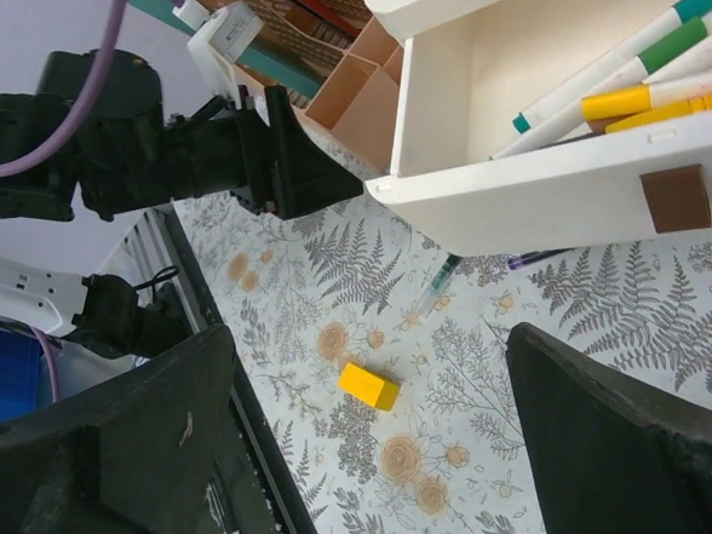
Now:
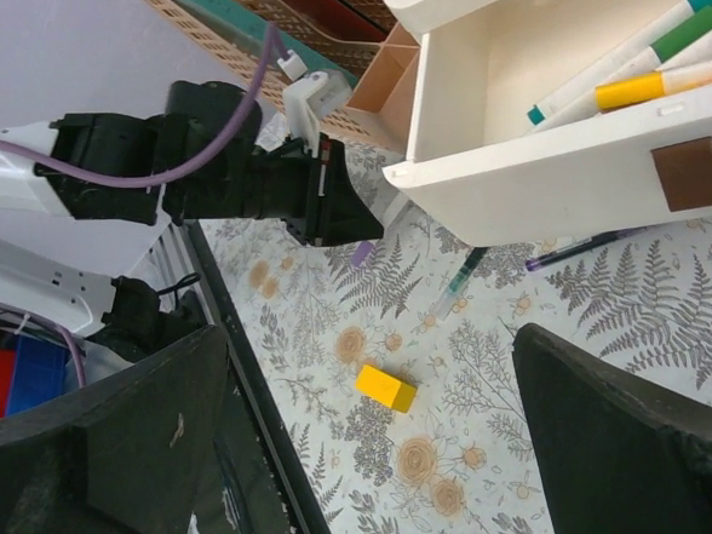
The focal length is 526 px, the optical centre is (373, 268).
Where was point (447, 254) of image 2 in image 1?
[429, 251]
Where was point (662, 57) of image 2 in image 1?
[650, 69]
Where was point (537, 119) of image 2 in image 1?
[522, 127]
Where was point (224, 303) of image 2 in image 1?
[203, 295]
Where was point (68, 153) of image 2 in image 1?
moved
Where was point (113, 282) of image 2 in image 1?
[84, 282]
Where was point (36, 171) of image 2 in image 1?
moved
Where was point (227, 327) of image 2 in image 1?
[207, 320]
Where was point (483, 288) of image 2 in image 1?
[466, 286]
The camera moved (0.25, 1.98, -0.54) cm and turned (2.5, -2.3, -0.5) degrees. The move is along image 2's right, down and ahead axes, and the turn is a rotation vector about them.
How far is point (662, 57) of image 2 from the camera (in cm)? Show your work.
In image 1: (650, 69)
Lens distortion: small
With the camera's turn undone = (650, 69) rotated by (-2.5, 2.3, 0.5) degrees = (675, 93)
Disparity in y = 93 - 57 = 36 px
Pixels from centre = 93 - 268 = -175 px
Depth = (focal length * move down - pixels from centre * move ahead) / disparity = (526 * 1.98 - (-175) * (-0.54)) / 36 = (1041.48 - 94.5) / 36 = 946.98 / 36 = 26.3 cm
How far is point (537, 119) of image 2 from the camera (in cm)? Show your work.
In image 1: (522, 127)
Lens distortion: small
With the camera's turn undone = (522, 127) rotated by (-2.5, 2.3, 0.5) degrees = (544, 151)
Disparity in y = 151 - 119 = 32 px
Pixels from centre = 151 - 268 = -117 px
Depth = (focal length * move down - pixels from centre * move ahead) / disparity = (526 * 1.98 - (-117) * (-0.54)) / 32 = (1041.48 - 63.18) / 32 = 978.3 / 32 = 30.6 cm
